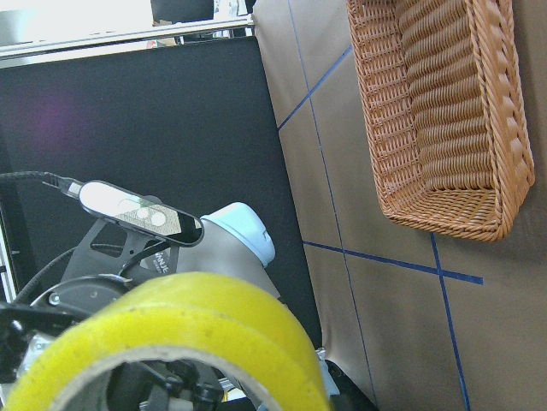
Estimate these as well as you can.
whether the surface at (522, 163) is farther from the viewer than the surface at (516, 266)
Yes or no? No
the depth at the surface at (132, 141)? 128.8 cm
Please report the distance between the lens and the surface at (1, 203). 118.9 cm
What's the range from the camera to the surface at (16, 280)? 118.2 cm
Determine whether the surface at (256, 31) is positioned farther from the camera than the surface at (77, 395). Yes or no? Yes
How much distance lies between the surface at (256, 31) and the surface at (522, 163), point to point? 116.7 cm
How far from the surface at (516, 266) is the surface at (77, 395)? 46.3 cm
